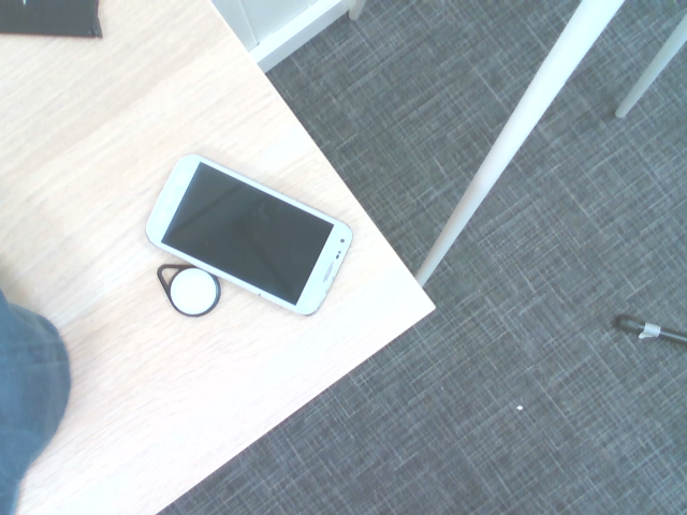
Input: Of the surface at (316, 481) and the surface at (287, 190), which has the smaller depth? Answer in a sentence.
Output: The surface at (287, 190) is closer to the camera.
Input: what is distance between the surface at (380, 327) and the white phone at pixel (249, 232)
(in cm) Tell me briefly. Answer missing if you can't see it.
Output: Somewhere around 11.5 centimeters.
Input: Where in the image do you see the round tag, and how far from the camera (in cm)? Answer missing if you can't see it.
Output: (194, 291), 46.6 centimeters
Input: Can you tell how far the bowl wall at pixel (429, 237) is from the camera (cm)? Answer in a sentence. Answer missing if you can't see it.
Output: missing
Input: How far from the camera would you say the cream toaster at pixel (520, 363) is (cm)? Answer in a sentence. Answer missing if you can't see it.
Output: missing
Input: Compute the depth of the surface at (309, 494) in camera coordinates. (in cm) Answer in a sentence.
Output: Its depth is about 117.2 centimeters.
